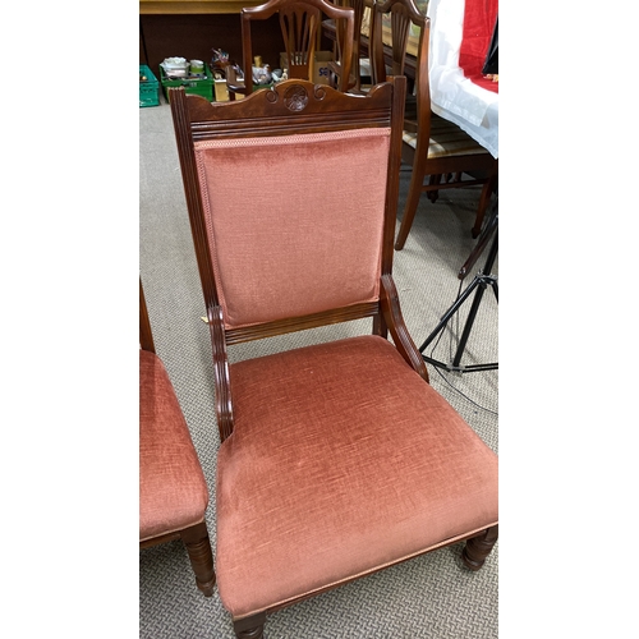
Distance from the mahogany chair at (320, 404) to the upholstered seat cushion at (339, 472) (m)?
Estimated: 0.174 m.
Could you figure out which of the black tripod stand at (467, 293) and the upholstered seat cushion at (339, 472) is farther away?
That's the black tripod stand.
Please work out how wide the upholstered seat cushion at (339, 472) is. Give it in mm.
Around 504 mm across.
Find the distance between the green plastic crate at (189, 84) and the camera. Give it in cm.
Roughly 433.8 cm from the viewpoint.
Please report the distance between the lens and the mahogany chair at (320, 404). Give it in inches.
Roughly 50.9 in from the viewpoint.
